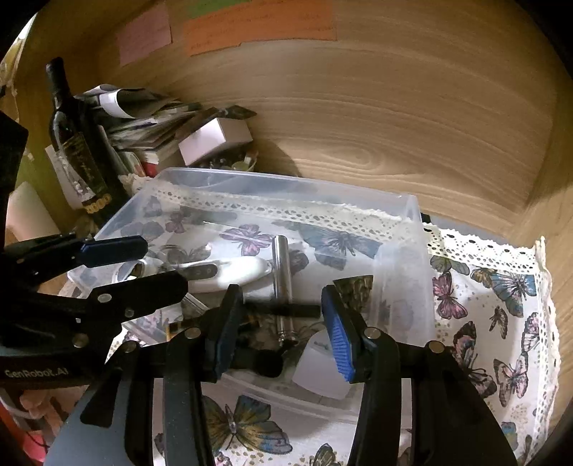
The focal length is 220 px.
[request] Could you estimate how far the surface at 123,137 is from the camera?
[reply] Approx. 20.8cm
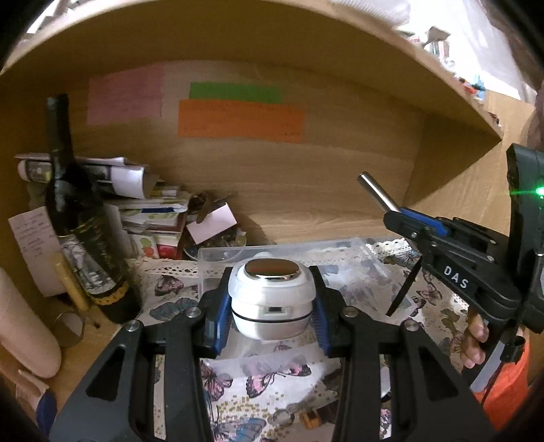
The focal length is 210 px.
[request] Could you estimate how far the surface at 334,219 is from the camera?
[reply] Approx. 45.4cm
